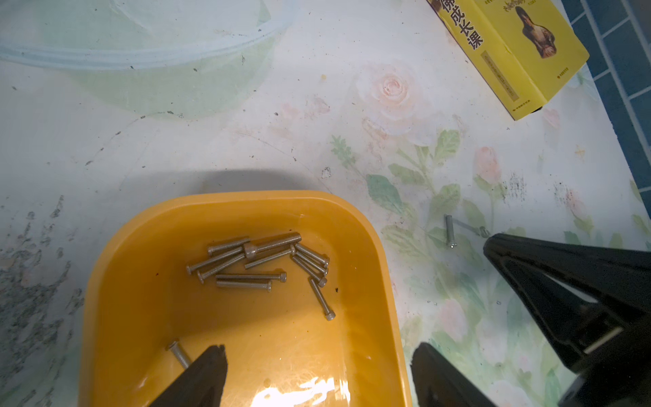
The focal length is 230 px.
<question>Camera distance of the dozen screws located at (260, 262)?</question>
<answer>7.4 in.</answer>
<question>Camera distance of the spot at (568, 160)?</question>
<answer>13.6 in.</answer>
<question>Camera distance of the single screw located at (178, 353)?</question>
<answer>6.3 in.</answer>
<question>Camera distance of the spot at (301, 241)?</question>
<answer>8.0 in.</answer>
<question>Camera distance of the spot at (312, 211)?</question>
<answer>6.6 in.</answer>
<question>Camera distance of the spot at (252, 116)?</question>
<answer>8.6 in.</answer>
